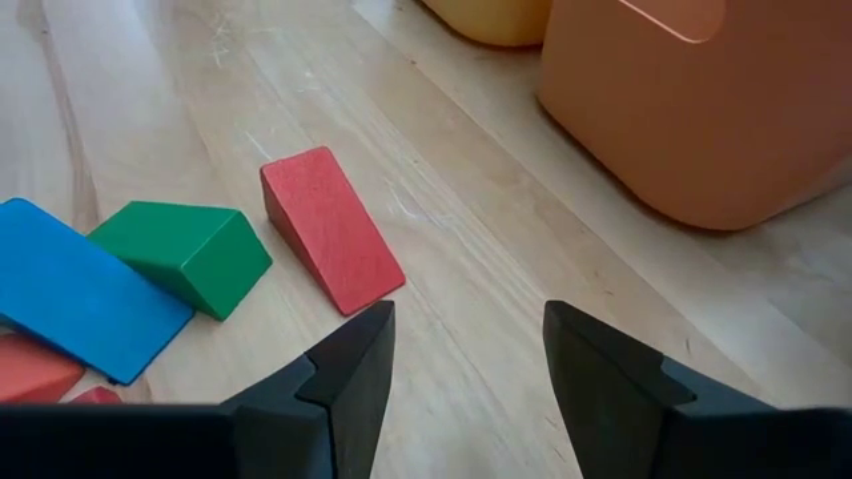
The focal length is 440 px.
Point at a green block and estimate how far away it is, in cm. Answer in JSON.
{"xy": [191, 246], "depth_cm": 13.8}
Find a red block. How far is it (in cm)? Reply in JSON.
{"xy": [314, 208], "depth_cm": 16.4}
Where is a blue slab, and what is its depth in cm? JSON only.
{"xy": [77, 300], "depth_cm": 13.0}
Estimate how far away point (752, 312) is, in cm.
18.8
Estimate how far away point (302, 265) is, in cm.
16.7
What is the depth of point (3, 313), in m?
0.120
